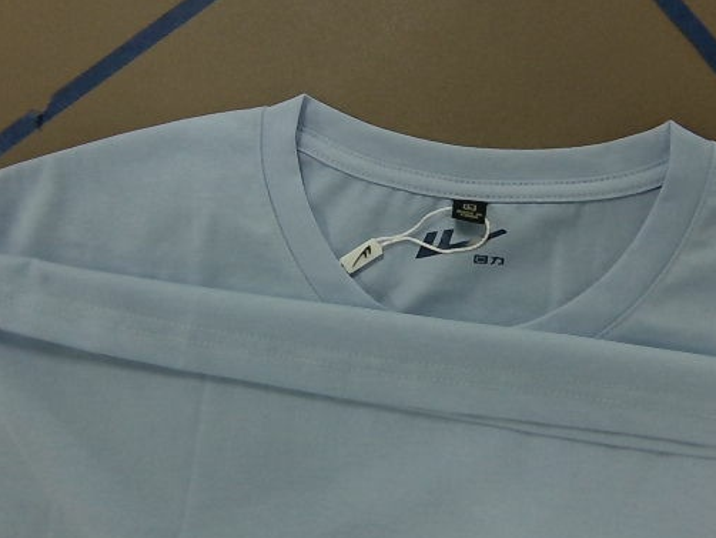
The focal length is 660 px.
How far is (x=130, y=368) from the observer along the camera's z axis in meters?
0.301

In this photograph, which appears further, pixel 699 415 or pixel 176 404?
pixel 176 404

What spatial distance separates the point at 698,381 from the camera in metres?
0.266

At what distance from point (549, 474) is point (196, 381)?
0.515ft

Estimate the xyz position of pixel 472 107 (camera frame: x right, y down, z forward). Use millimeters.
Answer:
(52, -73, 294)

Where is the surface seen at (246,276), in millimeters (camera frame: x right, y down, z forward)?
(-50, 3, 299)

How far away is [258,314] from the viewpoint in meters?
0.296

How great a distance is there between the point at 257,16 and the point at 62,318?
0.547ft

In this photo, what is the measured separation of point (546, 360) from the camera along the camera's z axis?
0.910ft

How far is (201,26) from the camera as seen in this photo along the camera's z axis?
31.5 cm

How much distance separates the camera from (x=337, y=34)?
30.6 cm

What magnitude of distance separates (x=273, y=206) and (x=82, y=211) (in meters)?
0.090

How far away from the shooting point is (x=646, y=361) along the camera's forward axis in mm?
270

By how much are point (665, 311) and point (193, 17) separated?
25.5 centimetres

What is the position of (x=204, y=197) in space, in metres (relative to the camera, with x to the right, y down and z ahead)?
(-0.070, -0.033, 0.305)

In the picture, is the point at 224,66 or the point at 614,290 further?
the point at 224,66

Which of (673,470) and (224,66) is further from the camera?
(224,66)

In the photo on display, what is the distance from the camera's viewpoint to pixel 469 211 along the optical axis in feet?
0.939

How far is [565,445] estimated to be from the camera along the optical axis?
0.902 feet

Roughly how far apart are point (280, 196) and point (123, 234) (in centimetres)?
7.5

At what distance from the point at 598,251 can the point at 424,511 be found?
13.3 centimetres
